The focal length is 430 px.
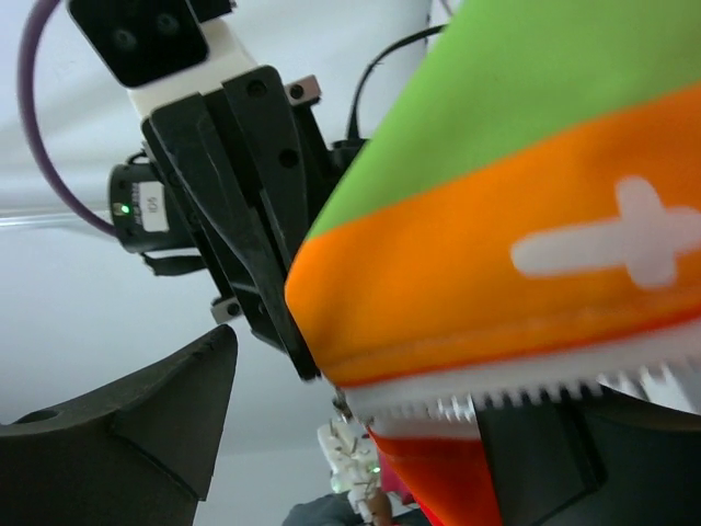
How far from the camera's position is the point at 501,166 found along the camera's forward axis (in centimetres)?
8.3

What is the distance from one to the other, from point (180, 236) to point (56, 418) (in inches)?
7.58

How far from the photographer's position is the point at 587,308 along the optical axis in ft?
0.25

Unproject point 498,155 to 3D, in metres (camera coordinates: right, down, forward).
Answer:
(0.028, -0.022, 0.084)

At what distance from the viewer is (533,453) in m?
0.09

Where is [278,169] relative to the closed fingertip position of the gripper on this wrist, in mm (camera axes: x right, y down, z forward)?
(-26, -58, 9)

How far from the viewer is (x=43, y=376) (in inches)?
47.38

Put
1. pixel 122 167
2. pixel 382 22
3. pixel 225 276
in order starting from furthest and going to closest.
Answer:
pixel 382 22 > pixel 122 167 > pixel 225 276

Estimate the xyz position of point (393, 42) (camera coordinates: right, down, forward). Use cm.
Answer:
(5.4, -32.1, 61.4)

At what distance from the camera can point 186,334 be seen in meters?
1.11

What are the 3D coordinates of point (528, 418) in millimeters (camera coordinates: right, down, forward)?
(38, 33, 94)

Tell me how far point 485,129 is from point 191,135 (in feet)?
0.39

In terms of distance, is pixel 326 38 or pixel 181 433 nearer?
pixel 181 433

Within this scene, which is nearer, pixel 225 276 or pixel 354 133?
pixel 225 276

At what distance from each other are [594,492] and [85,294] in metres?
1.13

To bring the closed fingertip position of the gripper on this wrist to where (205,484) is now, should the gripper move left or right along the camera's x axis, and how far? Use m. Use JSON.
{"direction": "left", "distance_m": 0.038}

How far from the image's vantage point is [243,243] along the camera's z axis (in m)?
0.14

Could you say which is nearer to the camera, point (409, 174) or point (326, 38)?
point (409, 174)

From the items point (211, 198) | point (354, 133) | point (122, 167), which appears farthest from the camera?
point (354, 133)

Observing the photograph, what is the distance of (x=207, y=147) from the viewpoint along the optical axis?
16.0 cm

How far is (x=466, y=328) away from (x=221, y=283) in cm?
13.7

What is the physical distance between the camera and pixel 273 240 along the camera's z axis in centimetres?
14.8

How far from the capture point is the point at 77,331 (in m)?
1.07

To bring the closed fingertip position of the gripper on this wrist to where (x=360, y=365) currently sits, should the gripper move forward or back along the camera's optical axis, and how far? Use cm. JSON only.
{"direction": "back", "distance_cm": 4.6}

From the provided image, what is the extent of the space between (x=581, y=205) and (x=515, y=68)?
0.03m

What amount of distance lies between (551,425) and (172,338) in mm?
1166

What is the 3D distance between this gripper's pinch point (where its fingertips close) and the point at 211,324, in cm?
102.3
